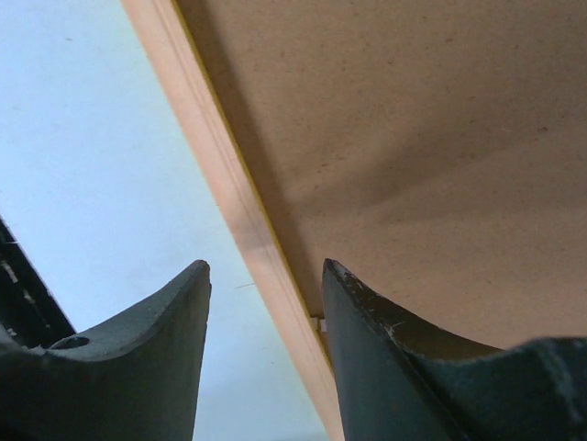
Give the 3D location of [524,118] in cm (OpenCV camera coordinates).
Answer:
(8.6, -3.8, 15.2)

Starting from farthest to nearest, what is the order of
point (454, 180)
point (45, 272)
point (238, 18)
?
point (45, 272), point (454, 180), point (238, 18)

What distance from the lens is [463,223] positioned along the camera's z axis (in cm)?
17.3

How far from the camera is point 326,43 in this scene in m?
0.142

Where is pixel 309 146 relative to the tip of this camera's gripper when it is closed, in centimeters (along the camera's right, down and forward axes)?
(1.7, -4.7, 0.9)

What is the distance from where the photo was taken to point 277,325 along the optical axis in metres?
0.190

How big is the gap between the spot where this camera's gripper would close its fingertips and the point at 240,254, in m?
0.038

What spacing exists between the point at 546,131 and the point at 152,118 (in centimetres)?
15.3

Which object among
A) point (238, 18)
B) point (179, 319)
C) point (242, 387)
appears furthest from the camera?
point (242, 387)

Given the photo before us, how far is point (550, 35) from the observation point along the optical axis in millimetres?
140

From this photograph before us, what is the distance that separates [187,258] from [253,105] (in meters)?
0.079

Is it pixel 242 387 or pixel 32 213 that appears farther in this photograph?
pixel 242 387

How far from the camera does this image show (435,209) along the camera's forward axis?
0.557 ft

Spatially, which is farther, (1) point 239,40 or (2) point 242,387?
(2) point 242,387

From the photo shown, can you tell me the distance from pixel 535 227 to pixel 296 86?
0.117m

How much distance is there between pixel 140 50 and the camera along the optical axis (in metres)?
0.146

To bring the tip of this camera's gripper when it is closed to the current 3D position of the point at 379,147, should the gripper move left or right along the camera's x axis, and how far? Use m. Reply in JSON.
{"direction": "right", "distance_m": 0.044}

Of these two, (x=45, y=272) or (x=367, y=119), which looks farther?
(x=45, y=272)

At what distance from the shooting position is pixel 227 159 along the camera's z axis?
15.3 cm

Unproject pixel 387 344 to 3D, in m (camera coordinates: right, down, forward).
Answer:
(0.017, 0.023, 0.073)

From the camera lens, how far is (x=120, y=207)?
0.570 ft

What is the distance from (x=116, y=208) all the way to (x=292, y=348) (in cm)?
10.8

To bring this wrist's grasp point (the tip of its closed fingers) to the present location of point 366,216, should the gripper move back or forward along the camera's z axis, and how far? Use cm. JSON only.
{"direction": "forward", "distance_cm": 2.3}

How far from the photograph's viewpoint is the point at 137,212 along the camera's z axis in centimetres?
17.5

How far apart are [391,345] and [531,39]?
12.6 centimetres

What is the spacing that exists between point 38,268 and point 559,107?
0.237 meters

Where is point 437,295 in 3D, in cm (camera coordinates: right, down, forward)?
(6.8, 3.5, 19.0)
